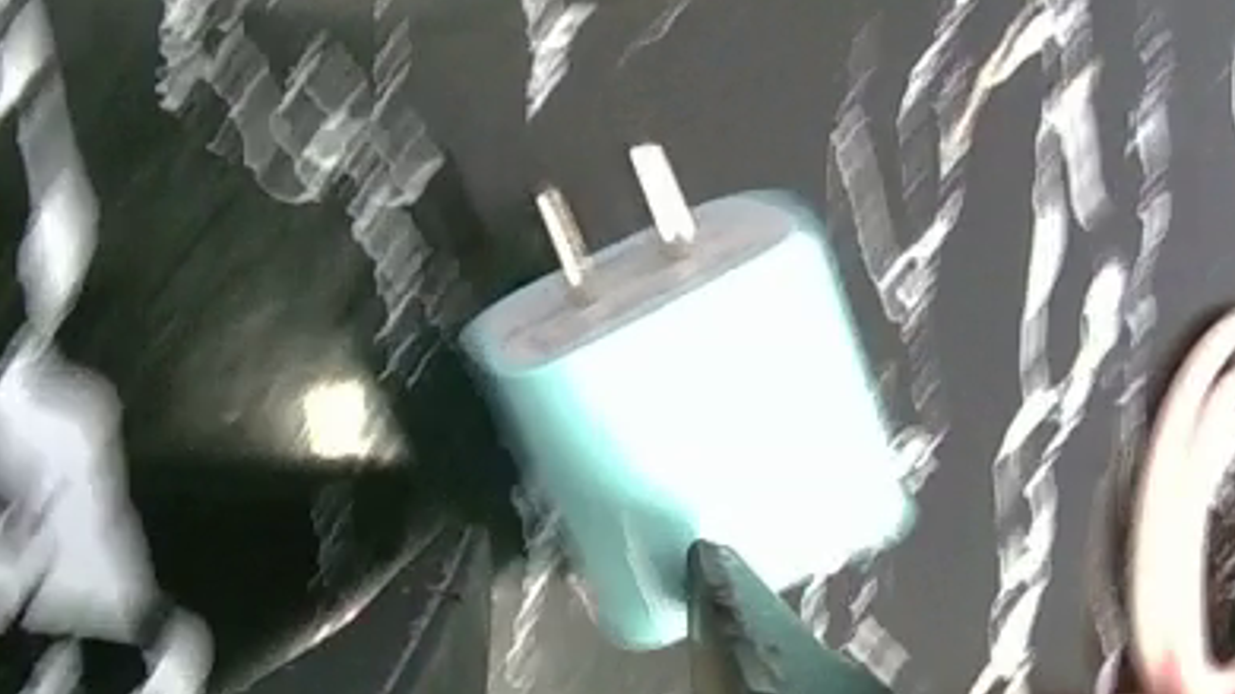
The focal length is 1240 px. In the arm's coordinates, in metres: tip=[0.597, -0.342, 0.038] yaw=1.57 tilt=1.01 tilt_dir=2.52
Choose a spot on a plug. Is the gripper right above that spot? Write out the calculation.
Plug: at (695, 413)
Going straight down, the gripper lands at: (567, 562)
Gap right in the picture ≈ 0.008 m
Gap up in the picture ≈ 0.019 m
Picture right, in the arm's axes = (cos(yaw), sin(yaw)) = (cos(1.57), sin(1.57)) = (0.001, 1.000)
Picture up, in the arm's axes = (-sin(yaw), cos(yaw)) = (-1.000, 0.001)
Move = gap right × picture right + gap up × picture up = 0.008 × (0.001, 1.000) + 0.019 × (-1.000, 0.001) = (-0.019, 0.008) m
Target = tip + move = (0.597, -0.342) + (-0.019, 0.008) = (0.578, -0.334) m
Length of the move = √((-0.019)² + 0.008²) = 0.021 m
Lined up (within 0.02 m)? 0.021 ≥ 0.02, so no
